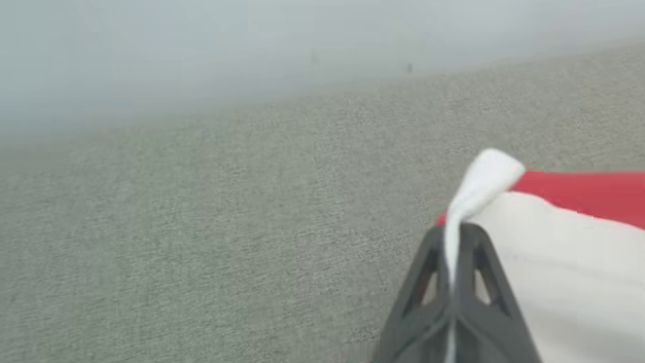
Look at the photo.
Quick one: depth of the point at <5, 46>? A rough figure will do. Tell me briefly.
44 cm, roughly.
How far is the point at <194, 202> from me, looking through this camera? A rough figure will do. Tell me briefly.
Approximately 28 cm.
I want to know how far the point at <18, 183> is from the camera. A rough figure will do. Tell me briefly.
About 31 cm.
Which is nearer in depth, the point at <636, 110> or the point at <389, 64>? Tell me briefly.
Should be the point at <636, 110>.
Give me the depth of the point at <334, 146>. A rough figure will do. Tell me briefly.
Maybe 30 cm.
